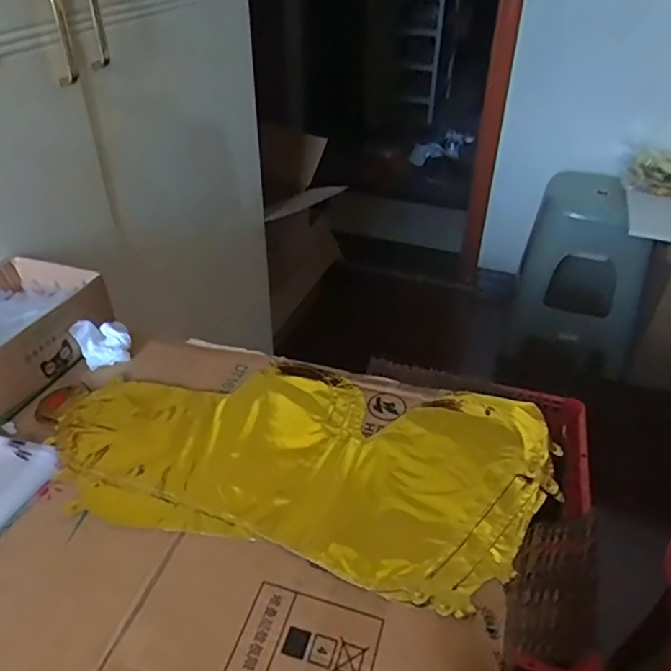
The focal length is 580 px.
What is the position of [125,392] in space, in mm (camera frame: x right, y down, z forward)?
(-210, 57, 578)

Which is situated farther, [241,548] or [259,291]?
[259,291]

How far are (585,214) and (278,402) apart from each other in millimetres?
1582

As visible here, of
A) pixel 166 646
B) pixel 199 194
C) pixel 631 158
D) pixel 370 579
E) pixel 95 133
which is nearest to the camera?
pixel 166 646

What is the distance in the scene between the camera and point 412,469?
1.665ft

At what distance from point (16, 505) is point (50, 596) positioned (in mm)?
98

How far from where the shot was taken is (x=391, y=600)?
40.8 cm

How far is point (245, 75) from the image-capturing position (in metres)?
1.18

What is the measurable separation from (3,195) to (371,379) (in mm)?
515

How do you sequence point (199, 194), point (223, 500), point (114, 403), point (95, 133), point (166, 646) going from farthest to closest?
point (199, 194) > point (95, 133) > point (114, 403) > point (223, 500) > point (166, 646)

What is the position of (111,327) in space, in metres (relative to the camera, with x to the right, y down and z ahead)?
(-0.244, -0.009, 0.629)

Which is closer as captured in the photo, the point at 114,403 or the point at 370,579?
the point at 370,579

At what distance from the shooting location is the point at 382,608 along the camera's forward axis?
1.324 ft

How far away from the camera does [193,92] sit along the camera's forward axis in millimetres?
1255

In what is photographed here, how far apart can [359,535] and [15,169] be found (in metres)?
0.61

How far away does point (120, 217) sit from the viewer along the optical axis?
859mm

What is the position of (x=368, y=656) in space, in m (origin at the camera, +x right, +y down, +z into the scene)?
(0.021, 0.211, 0.379)

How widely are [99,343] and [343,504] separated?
0.32 metres

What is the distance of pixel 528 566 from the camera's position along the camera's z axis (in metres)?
0.76

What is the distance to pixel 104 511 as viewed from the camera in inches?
18.26

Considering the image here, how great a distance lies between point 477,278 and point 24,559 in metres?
2.27

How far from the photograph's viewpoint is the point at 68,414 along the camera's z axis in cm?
54.8

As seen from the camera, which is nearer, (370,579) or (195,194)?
(370,579)
